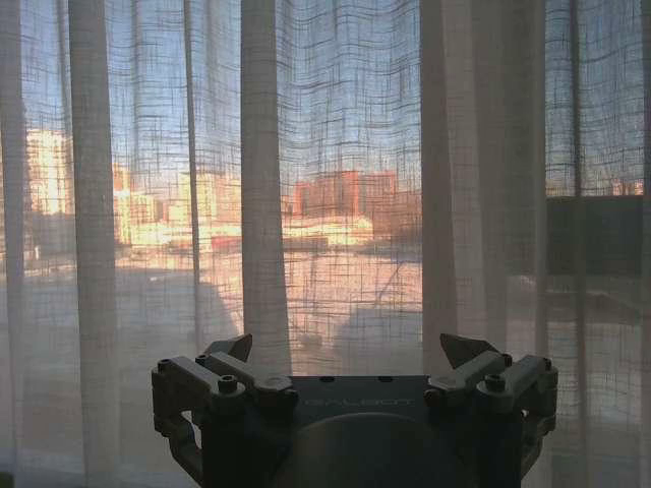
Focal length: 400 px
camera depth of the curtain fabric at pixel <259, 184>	149 centimetres
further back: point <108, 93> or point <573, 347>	point <108, 93>
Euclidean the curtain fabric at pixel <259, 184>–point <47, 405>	143 centimetres
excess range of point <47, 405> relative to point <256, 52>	35 centimetres
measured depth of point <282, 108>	149 centimetres
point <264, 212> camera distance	149 centimetres
